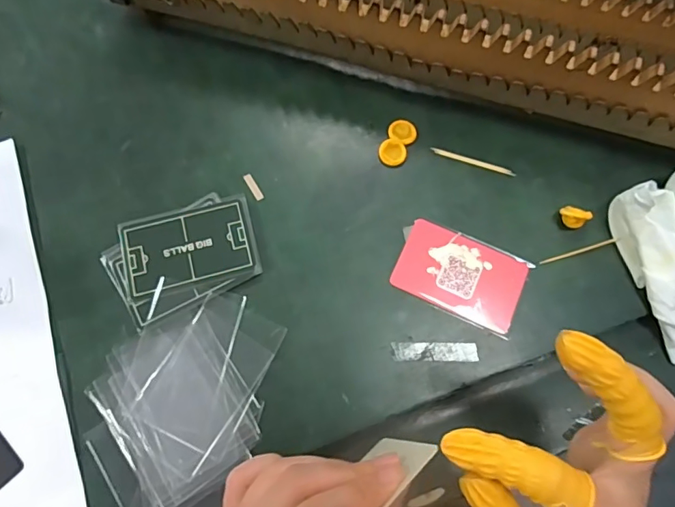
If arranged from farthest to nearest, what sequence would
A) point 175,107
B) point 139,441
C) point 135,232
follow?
1. point 175,107
2. point 135,232
3. point 139,441

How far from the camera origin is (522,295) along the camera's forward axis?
0.328 metres

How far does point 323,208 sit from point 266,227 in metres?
0.043

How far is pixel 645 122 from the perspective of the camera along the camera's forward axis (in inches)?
12.76

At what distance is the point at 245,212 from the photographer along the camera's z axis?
13.35 inches

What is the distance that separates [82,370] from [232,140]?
18.6 centimetres

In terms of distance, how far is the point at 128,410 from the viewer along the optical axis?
30.5 centimetres

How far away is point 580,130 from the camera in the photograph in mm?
354

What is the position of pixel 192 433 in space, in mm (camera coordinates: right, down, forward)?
(-89, 111, 302)

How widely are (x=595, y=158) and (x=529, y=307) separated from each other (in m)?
0.128

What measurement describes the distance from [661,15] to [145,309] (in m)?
0.393

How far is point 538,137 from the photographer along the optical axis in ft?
1.169

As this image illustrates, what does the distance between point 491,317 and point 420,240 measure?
0.071m

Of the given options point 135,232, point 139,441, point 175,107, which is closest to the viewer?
point 139,441

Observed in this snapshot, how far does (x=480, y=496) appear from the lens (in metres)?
0.202

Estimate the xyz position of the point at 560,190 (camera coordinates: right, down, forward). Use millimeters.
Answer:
(167, -47, 352)

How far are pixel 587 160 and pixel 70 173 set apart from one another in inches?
14.98

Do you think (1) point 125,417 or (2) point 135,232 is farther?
(2) point 135,232

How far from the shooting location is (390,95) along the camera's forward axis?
0.373m

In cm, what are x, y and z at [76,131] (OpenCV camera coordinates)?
(-19.2, -9.1, 36.2)

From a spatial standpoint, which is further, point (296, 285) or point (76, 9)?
point (76, 9)

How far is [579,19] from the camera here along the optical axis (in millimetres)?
329

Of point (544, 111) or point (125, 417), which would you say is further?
point (544, 111)
